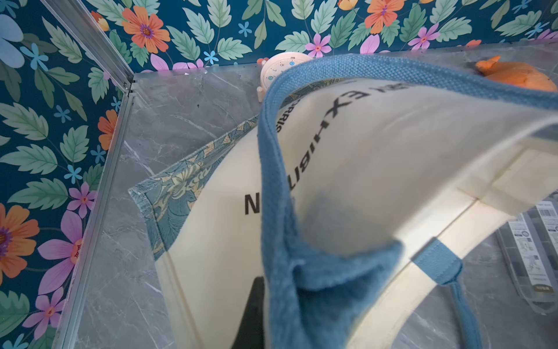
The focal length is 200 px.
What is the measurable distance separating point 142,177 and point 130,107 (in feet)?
0.592

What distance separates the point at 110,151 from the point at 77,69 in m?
0.158

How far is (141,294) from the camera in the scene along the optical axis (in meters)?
0.299

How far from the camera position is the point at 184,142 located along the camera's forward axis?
398 mm

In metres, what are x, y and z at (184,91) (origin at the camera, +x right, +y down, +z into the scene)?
(-0.197, -0.184, 0.453)

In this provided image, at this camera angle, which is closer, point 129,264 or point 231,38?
point 129,264

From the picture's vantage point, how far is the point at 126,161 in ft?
1.283

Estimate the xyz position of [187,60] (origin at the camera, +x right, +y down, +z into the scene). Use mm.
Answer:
(-199, -260, 469)

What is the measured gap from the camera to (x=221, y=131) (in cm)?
40.3

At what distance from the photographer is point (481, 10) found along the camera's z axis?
0.408 m

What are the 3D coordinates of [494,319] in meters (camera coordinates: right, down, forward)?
(0.307, 0.182, 0.264)

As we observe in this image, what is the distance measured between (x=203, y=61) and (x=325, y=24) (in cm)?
28.7

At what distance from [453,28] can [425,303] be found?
21.21 inches

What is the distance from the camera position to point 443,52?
0.454 m

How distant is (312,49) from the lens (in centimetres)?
45.8

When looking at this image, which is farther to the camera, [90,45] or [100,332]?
[90,45]

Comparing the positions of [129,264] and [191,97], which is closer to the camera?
[129,264]

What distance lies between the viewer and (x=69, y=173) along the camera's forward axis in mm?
365

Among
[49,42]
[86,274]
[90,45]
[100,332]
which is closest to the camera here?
[100,332]

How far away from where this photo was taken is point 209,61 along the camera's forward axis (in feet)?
1.548

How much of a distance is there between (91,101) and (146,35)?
0.587 ft

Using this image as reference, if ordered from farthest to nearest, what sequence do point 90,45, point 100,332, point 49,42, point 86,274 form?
1. point 90,45
2. point 49,42
3. point 86,274
4. point 100,332

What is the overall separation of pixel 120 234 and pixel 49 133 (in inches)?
8.12
